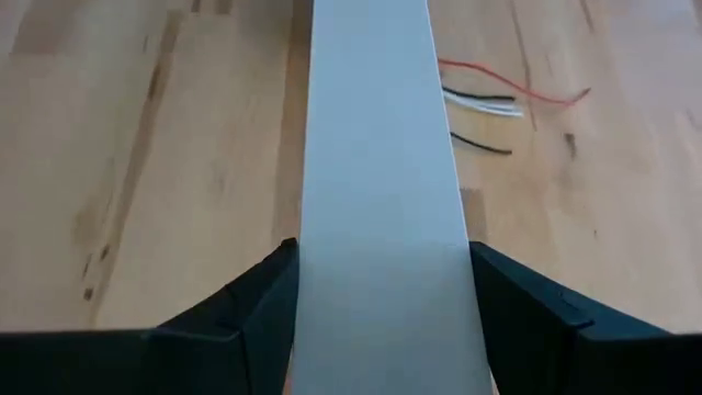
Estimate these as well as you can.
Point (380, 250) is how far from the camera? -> about 9.3 centimeters
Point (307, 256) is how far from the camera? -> about 9.3 centimeters
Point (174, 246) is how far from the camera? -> about 19.8 centimeters
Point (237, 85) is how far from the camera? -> about 23.8 centimeters
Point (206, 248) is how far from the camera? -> about 20.0 centimeters
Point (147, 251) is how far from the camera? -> about 19.6 centimeters
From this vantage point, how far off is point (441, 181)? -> about 10.2 centimeters
